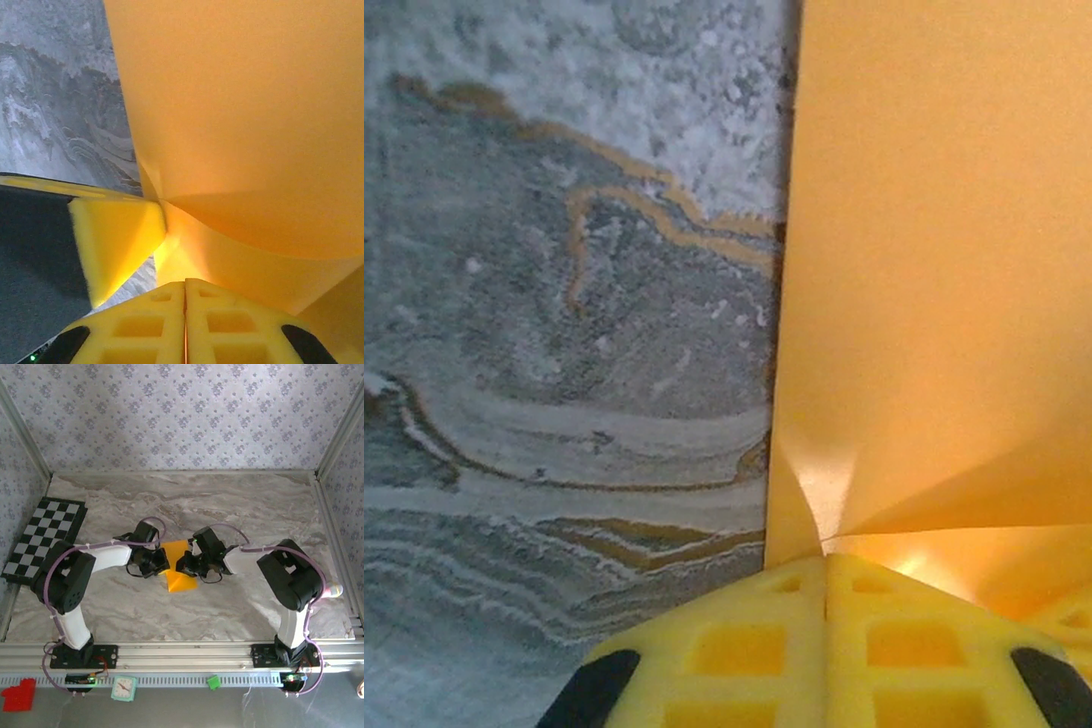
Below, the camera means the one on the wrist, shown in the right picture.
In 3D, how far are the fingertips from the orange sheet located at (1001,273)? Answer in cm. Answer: 5.5 cm
